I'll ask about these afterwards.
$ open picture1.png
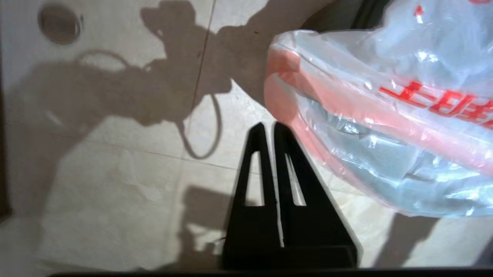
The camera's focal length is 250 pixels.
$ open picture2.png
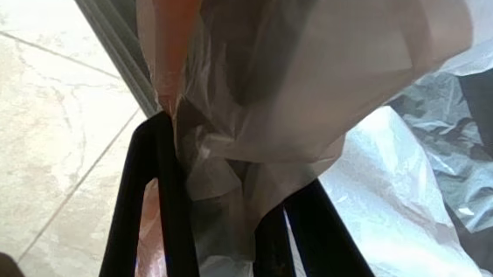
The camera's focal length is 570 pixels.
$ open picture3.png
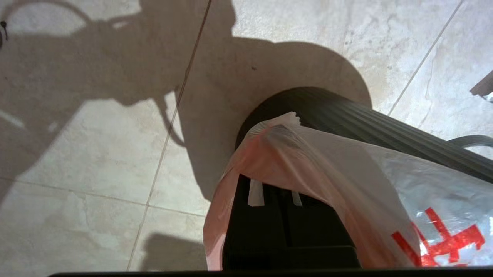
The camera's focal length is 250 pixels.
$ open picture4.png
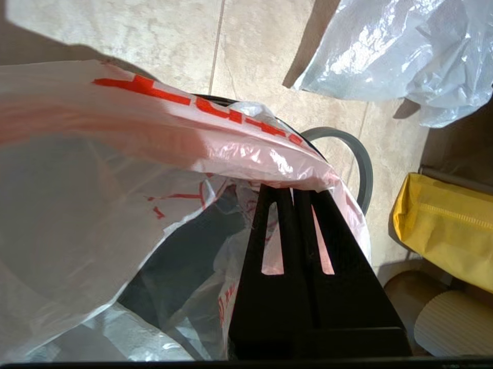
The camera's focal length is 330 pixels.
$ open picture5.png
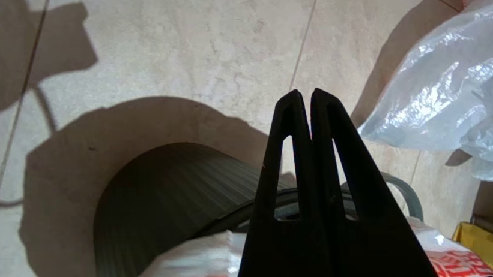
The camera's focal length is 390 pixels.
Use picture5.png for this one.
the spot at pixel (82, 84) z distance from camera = 0.425 m
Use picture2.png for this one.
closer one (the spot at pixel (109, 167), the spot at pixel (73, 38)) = the spot at pixel (73, 38)
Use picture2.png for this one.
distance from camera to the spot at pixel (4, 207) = 0.537 m
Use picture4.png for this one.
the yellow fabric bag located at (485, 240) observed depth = 0.566 m
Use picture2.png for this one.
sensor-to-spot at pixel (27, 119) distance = 0.470 m
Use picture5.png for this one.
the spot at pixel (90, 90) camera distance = 0.430 m
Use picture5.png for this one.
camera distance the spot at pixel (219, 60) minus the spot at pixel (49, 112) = 0.066 m
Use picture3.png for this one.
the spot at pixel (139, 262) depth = 0.442 m
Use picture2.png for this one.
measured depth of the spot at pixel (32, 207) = 0.551 m
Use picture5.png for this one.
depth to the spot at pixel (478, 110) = 0.590 m
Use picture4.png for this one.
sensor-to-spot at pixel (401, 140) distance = 0.663 m
